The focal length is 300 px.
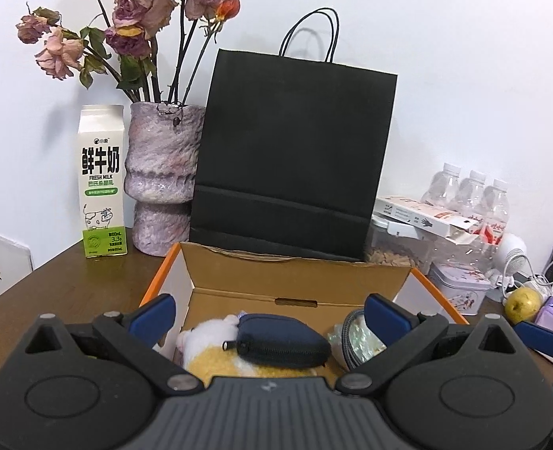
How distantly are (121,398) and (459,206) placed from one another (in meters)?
0.570

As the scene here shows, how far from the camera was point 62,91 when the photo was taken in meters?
0.483

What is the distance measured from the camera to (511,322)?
1.242 feet

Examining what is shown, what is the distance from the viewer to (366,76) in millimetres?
340

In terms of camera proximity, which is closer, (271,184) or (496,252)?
(271,184)

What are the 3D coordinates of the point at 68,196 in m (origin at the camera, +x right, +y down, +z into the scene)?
(-0.481, -0.065, 0.560)

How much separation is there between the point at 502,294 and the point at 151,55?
2.293 ft

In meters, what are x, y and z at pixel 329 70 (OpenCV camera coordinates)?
(0.071, -0.204, 0.350)

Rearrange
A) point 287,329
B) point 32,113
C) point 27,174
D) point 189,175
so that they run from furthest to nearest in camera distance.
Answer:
point 27,174 → point 32,113 → point 189,175 → point 287,329

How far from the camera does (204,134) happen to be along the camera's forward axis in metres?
0.390

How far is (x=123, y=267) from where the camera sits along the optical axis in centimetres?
40.0

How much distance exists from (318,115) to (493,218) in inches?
15.10

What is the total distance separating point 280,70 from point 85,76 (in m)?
0.278

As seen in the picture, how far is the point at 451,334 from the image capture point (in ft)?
0.267

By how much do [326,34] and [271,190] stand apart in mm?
292

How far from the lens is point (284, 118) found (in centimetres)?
37.6

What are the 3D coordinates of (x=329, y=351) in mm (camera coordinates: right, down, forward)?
(40, 94, 205)

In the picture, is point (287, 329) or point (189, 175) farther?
point (189, 175)

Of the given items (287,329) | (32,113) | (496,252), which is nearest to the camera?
(287,329)

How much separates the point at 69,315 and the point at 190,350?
0.186m

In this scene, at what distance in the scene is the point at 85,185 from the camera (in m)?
0.362

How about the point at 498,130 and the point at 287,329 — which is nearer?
the point at 287,329

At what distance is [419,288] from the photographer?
364mm
